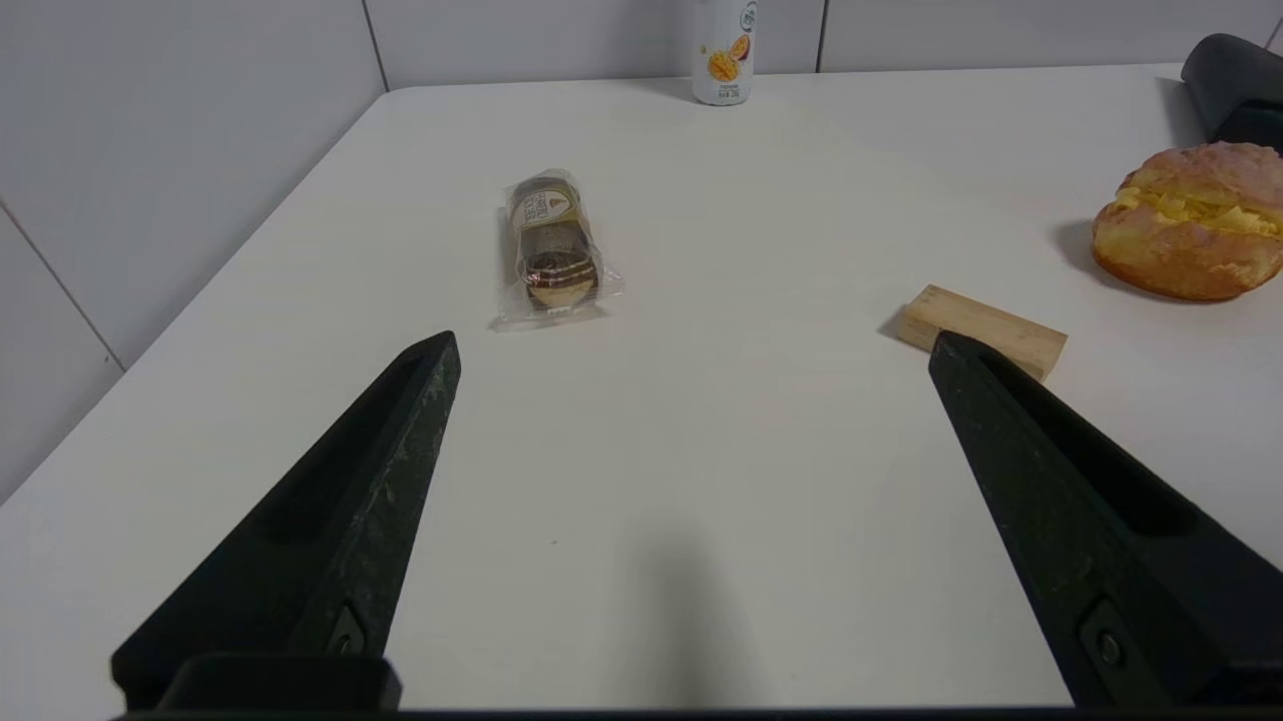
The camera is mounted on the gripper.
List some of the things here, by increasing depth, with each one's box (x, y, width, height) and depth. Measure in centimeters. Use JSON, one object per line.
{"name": "wooden block", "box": [898, 285, 169, 97], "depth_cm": 26.2}
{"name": "bread bun", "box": [1093, 143, 190, 157], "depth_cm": 28.7}
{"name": "plastic-wrapped brown snack", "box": [500, 169, 122, 152], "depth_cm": 30.0}
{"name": "white drink can", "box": [692, 0, 66, 105], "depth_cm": 49.7}

